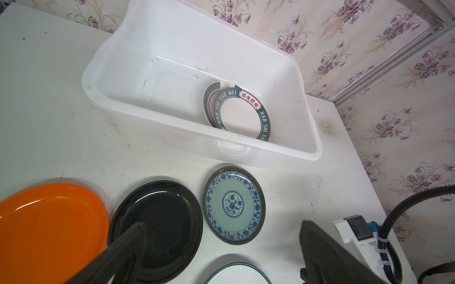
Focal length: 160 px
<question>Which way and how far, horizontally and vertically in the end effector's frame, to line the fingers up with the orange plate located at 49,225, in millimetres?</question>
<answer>left: 249 and down: 115</answer>
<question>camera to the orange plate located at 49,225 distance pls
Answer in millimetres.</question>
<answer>225</answer>
